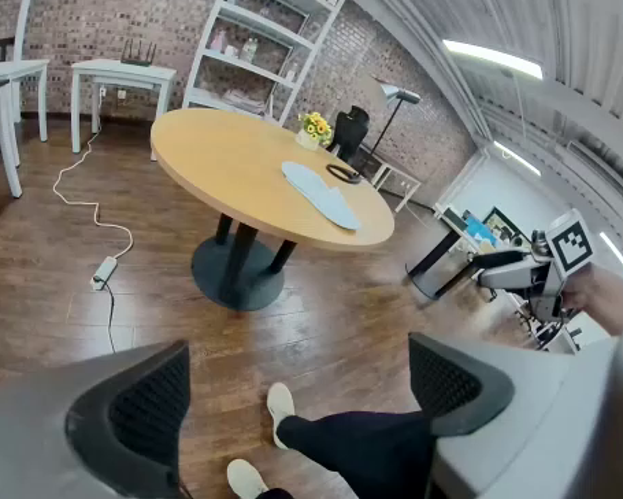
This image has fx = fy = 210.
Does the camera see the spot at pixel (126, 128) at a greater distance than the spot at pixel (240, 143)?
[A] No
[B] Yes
B

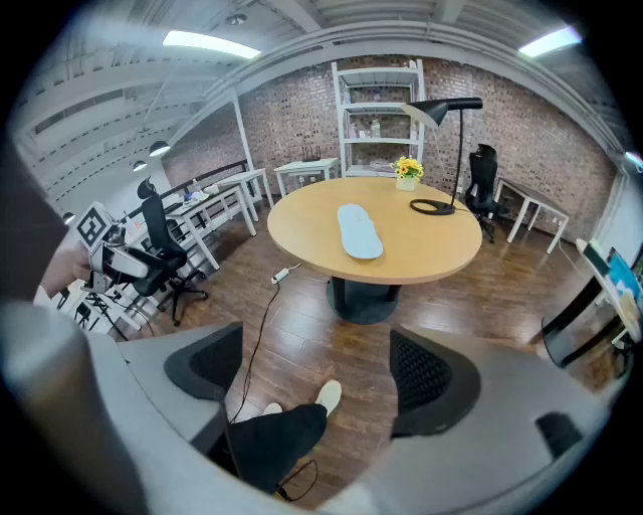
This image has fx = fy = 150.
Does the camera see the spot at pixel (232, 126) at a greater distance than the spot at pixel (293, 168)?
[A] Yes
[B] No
A

